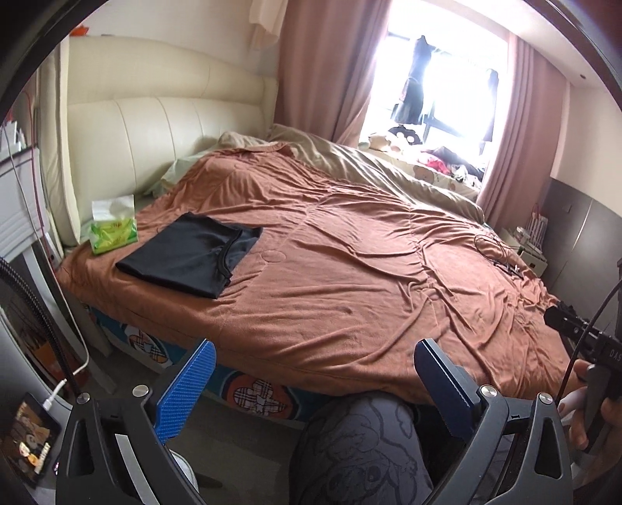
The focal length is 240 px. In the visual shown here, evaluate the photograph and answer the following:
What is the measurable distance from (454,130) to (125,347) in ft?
9.02

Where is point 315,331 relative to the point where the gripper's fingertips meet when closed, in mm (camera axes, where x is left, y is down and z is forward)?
(-6, 64, 231)

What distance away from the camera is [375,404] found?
29.5cm

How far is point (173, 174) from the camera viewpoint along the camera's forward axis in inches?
27.14

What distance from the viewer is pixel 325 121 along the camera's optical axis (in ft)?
4.90

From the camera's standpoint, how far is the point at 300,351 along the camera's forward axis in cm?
33.0

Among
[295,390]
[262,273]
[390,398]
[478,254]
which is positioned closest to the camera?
[390,398]

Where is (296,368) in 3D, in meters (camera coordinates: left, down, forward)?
(0.023, 0.146, 0.323)

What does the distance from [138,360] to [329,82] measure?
1898 mm

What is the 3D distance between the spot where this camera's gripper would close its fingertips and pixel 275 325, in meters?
0.24

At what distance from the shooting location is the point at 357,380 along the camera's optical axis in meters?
0.32

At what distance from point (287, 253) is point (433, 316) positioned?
1.189 ft

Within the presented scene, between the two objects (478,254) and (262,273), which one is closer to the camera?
(262,273)

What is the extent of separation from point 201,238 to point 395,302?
0.47 metres

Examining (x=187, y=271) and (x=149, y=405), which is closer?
(x=149, y=405)

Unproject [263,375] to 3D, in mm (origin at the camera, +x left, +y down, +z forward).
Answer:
(74, 164, 332)

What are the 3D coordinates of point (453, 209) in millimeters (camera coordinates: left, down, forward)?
(-871, -358, 1240)

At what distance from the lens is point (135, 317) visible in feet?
1.13

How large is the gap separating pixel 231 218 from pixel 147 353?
44.1 centimetres

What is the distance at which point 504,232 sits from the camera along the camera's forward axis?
1.48 meters

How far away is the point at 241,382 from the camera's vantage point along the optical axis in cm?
41.5

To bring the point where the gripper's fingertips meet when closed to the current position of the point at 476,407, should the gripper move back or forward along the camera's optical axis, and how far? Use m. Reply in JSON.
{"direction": "back", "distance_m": 0.073}

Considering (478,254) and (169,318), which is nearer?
(169,318)

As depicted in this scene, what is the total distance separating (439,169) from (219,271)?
193.0cm

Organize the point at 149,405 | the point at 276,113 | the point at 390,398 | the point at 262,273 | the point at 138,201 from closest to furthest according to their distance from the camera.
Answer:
the point at 149,405, the point at 390,398, the point at 262,273, the point at 138,201, the point at 276,113

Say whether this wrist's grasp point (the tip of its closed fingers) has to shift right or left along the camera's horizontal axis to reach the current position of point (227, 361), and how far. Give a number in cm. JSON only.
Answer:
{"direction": "left", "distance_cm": 13.2}

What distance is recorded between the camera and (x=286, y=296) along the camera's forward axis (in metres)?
0.42
